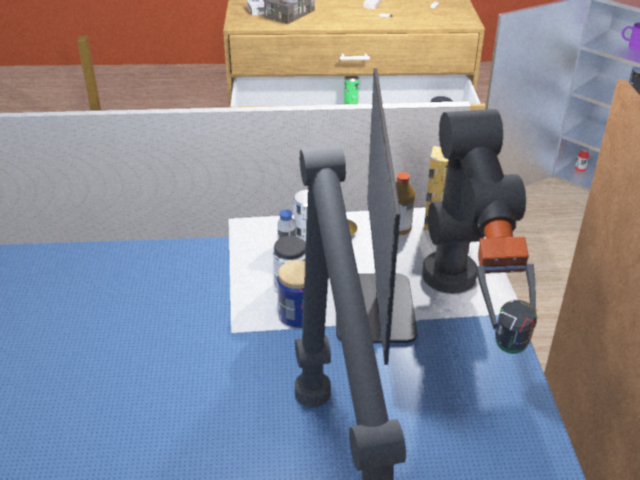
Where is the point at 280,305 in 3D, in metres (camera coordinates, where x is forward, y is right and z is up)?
(1.638, -0.082, -0.137)

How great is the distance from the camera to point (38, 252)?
186.3cm

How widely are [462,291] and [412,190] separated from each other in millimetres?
282

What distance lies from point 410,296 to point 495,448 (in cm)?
41.9

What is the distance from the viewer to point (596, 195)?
187.2 centimetres

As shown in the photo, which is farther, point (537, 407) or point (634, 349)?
point (634, 349)

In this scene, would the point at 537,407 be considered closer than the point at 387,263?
No

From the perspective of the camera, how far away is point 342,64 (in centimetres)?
277.7

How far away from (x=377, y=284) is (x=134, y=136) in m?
0.906

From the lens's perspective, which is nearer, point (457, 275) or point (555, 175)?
point (457, 275)

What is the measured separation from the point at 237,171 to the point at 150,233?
337mm

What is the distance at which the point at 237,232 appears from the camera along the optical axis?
1.929 meters

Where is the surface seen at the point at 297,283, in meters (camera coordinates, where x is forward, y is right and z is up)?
(1.584, -0.045, -0.088)

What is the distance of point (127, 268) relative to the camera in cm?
181.6

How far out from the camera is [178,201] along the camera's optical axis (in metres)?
2.251

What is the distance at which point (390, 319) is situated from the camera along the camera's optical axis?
53.64 inches

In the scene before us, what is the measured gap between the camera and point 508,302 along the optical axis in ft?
4.503
